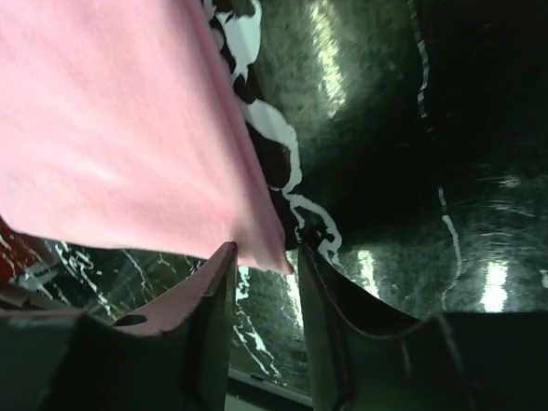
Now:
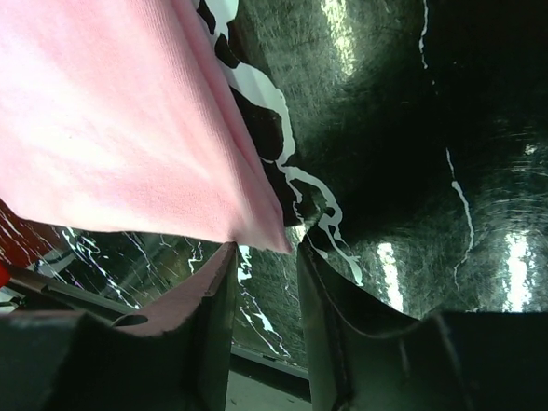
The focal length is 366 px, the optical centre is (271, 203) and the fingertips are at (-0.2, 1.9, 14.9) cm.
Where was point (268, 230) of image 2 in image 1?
[271, 250]
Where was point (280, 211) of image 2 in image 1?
[283, 234]
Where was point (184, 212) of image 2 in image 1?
[190, 231]
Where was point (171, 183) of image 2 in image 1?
[180, 204]
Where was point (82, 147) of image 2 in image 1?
[92, 166]
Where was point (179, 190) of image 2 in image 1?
[188, 211]
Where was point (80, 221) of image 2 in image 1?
[81, 236]
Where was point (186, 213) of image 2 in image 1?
[193, 233]
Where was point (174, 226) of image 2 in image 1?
[179, 244]
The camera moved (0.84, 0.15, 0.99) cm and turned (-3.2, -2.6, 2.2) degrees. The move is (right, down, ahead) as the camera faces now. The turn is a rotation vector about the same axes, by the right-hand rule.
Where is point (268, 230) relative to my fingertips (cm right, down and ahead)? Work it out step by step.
Same point in image 1: (271, 250)
Lens distortion: small
Without the rotation = (271, 250) rotated by (3.2, 2.6, -2.2) degrees = (289, 229)
Parallax in x = 289 - 268 = 21 px
Pixels from centre = 289 - 271 = 18 px
Depth = (focal length * move right - pixels from centre * move ahead) / parallax = (366 * 0.84 - 18 * 0.99) / 21 = (307.44 - 17.82) / 21 = 289.62 / 21 = 13.8 cm
Right of the camera = (x - centre x) * depth / focal length = (268 - 271) * 13.8 / 366 = -0.1 cm
Down from the camera = (y - centre y) * depth / focal length = (230 - 203) * 13.8 / 366 = 1.0 cm
From the fingertips = (right, down, depth) - fingertips = (-0.1, 1.0, 13.8) - (-0.2, 1.9, 14.9) = (0.1, -0.9, -1.1) cm
Would closing now pinch that exact spot? maybe
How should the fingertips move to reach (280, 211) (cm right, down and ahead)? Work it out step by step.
Same point in image 1: (283, 234)
Lens distortion: small
Without the rotation = (283, 234) rotated by (3.2, 2.6, -2.2) degrees = (300, 213)
Parallax in x = 300 - 280 = 20 px
Pixels from centre = 300 - 271 = 29 px
Depth = (focal length * move right - pixels from centre * move ahead) / parallax = (366 * 0.84 - 29 * 0.99) / 20 = (307.44 - 28.71) / 20 = 278.73 / 20 = 13.9 cm
Right of the camera = (x - centre x) * depth / focal length = (280 - 271) * 13.9 / 366 = 0.3 cm
Down from the camera = (y - centre y) * depth / focal length = (211 - 203) * 13.9 / 366 = 0.3 cm
From the fingertips = (right, down, depth) - fingertips = (0.3, 0.3, 13.9) - (-0.2, 1.9, 14.9) = (0.5, -1.6, -1.0) cm
Would closing now pinch that exact spot? no
